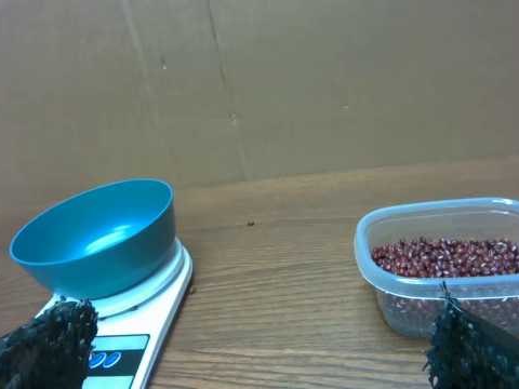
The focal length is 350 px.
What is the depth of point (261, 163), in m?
0.64
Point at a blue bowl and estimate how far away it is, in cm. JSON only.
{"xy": [83, 264], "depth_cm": 30.5}
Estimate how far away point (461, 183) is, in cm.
50.4
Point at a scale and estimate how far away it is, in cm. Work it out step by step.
Pixel: (136, 312)
Edge pixels: (96, 299), (169, 330)
Apparent size = √((169 - 96)² + (330 - 299)²) = 79 px
Real size ≈ 7.9 cm
Distance = focal length · real size / apparent size = 350 · 7.9 / 79 = 35.0 cm
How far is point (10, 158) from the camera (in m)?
0.71
